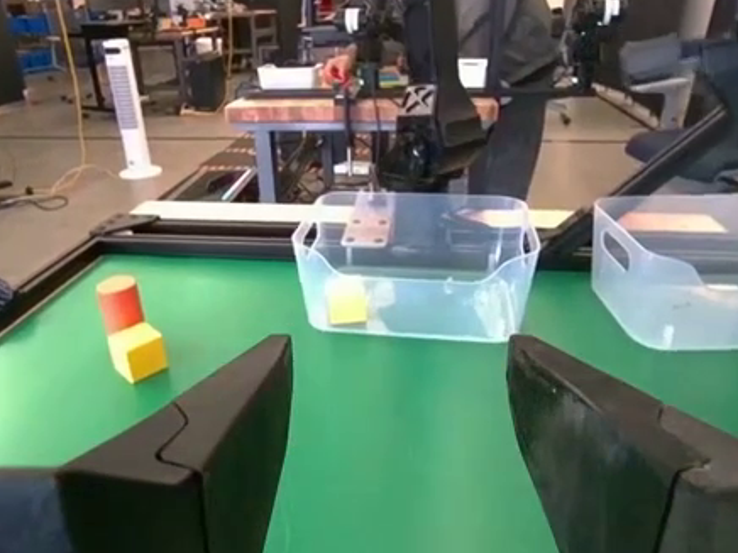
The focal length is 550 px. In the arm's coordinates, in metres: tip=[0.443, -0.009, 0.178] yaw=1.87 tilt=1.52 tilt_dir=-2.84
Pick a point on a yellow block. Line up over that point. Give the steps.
Yellow block: pixel (136, 344)
Where the gripper would land: below the image
Gap right in the image ≈ -0.177 m
Gap up in the image ≈ 0.251 m
Image right, in the arm's axes = (cos(yaw), sin(yaw)) = (cos(1.87), sin(1.87)) = (-0.295, 0.956)
Image up, in the arm's axes = (-sin(yaw), cos(yaw)) = (-0.956, -0.295)
Move = gap right × image right + gap up × image up = -0.177 × (-0.295, 0.956) + 0.251 × (-0.956, -0.295) = (-0.188, -0.243) m
Goal = tip + move = (0.443, -0.009) + (-0.188, -0.243) = (0.255, -0.252) m
Distance to move = √((-0.188)² + (-0.243)²) = 0.307 m
Lined up already (within 0.02 m)? 0.307 ≥ 0.02, so no
